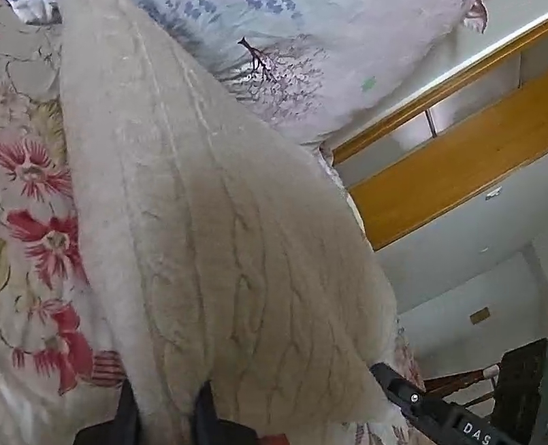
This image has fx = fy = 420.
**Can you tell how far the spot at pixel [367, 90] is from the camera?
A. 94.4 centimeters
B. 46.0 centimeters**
B

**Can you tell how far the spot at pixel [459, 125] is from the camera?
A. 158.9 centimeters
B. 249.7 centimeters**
A

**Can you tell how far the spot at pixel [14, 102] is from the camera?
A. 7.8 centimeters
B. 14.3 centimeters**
B

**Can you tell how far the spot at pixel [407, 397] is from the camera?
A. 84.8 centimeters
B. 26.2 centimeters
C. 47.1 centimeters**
B

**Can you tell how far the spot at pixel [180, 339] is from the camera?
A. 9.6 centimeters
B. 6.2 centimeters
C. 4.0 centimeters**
A

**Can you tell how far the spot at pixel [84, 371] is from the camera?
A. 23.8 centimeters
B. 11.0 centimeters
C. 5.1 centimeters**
B

